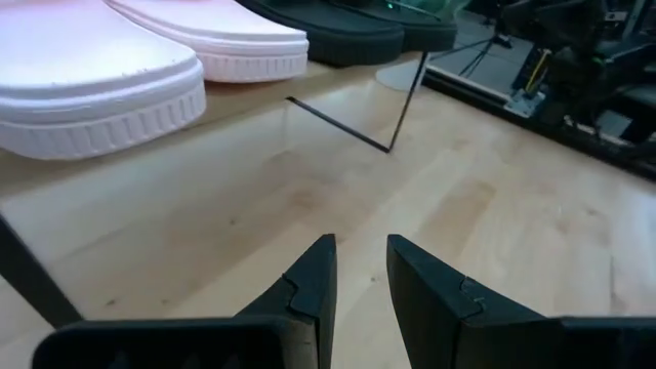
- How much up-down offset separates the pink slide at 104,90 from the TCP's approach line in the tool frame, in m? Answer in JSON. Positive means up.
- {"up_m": 0.049}
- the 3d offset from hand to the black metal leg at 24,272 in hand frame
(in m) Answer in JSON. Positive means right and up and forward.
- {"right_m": -0.143, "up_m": -0.028, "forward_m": 0.025}
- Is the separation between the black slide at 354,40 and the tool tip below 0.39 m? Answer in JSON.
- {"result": true}
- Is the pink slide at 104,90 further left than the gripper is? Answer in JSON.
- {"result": true}
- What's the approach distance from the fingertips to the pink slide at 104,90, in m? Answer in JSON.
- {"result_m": 0.011}
